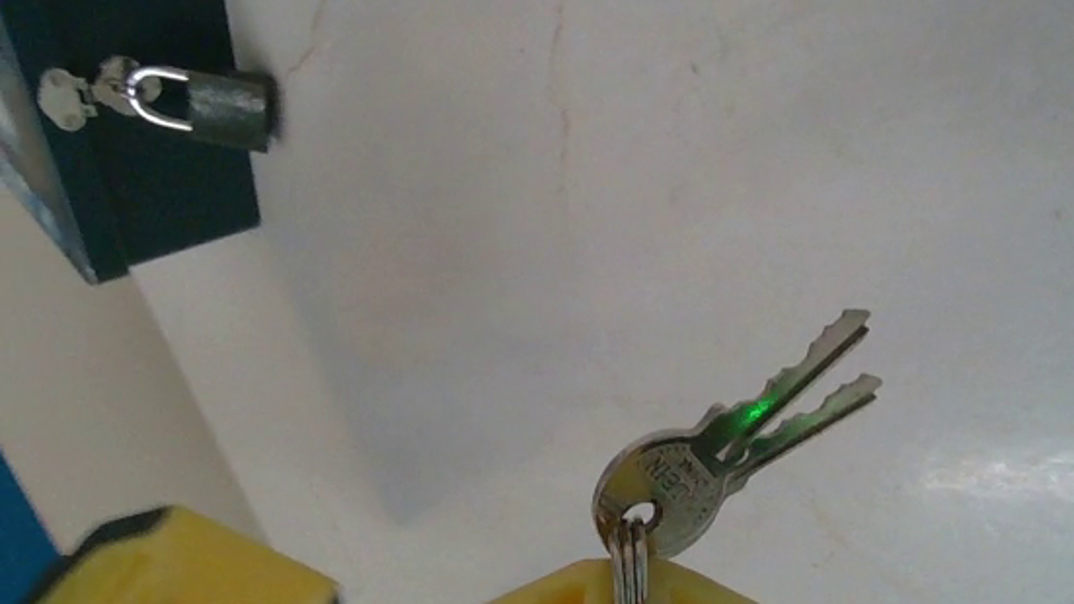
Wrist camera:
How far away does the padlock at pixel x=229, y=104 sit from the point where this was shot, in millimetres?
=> Its depth is about 283 mm.
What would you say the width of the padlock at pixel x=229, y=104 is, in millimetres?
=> Somewhere near 25 mm.
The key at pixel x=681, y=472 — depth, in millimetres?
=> It's roughly 89 mm from the lens.
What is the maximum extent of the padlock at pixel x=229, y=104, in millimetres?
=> Around 53 mm, longest side.
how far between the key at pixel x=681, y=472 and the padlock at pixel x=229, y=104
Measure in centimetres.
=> Best guess: 26.6 cm.
